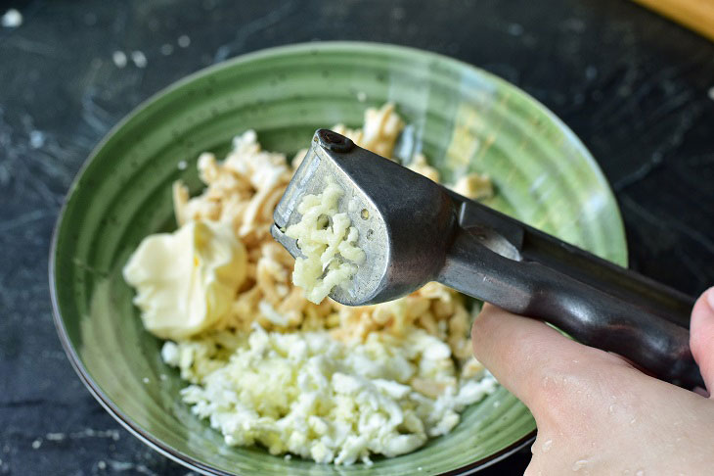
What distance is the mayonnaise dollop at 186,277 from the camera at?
0.423m

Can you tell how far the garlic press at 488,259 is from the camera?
0.332m

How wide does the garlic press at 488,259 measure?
0.028m

